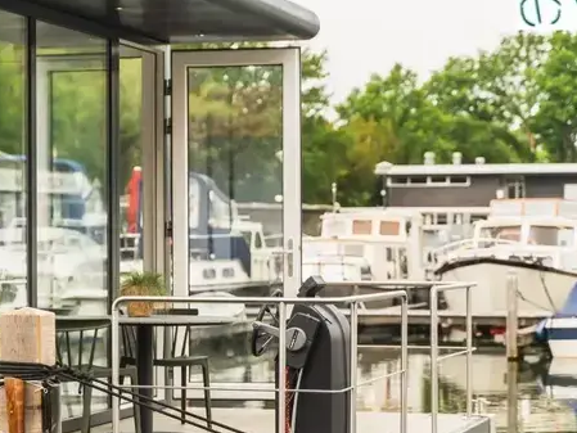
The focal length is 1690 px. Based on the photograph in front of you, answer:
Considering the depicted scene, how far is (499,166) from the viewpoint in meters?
50.5

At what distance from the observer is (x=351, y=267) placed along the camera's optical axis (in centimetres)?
3760

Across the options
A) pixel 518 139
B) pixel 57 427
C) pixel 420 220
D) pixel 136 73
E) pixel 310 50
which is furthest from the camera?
pixel 518 139

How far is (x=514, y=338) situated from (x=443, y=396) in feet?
25.2

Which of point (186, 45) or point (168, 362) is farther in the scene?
point (186, 45)

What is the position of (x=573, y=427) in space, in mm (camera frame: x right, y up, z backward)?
(3075, -2271, -18179)

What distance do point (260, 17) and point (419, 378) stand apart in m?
13.9

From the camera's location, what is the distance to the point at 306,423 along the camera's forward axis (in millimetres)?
8475

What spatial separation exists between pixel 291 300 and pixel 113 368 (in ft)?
3.23

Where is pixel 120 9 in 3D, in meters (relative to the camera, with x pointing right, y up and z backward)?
(-1.06, 1.30, -10.63)

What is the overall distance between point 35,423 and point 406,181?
44748 mm

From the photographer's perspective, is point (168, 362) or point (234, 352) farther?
point (234, 352)

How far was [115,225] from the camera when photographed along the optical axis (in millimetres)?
11446

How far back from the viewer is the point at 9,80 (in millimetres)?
9940

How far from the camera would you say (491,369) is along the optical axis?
26.4 m

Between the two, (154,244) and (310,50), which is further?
(310,50)

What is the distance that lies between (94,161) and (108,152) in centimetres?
22

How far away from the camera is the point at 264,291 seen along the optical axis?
1236 centimetres

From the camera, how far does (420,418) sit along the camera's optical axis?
11527 mm

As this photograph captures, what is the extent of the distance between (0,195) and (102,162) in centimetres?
151

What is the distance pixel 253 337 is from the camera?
9039 mm

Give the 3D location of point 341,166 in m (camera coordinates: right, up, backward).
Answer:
(2.19, 2.08, -70.35)

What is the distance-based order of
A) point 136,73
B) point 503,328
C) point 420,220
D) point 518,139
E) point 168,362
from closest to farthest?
1. point 168,362
2. point 136,73
3. point 503,328
4. point 420,220
5. point 518,139
